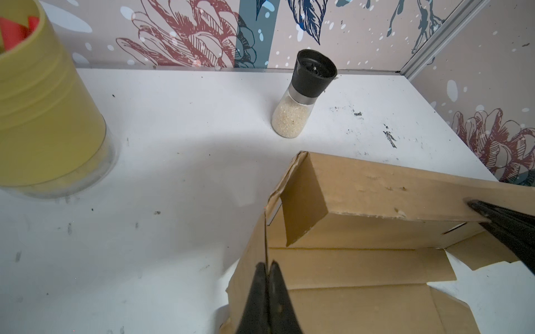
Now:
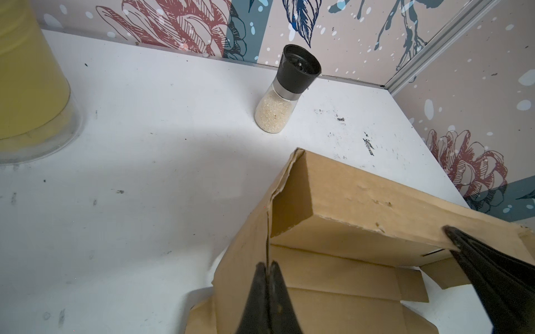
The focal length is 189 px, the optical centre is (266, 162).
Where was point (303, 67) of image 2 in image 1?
[318, 71]
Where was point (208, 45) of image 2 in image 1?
[219, 58]
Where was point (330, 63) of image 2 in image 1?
[341, 56]
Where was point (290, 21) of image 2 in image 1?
[297, 21]
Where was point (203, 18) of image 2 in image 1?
[213, 33]
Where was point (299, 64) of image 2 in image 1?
[314, 68]
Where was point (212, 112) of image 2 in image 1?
[231, 124]
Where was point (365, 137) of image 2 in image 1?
[385, 129]
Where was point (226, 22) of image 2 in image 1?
[235, 34]
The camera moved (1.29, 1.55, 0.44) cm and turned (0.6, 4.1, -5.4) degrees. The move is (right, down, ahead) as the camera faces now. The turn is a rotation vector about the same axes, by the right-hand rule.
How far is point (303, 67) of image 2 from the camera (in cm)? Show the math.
Match in image 1: (318, 71)
Lens distortion: small, but non-square pixels can throw off triangulation
Estimated depth ≈ 28.5 cm
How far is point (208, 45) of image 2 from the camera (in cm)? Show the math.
Match in image 1: (219, 58)
Lens distortion: small, but non-square pixels can throw off triangulation
Estimated depth ≈ 41.4 cm
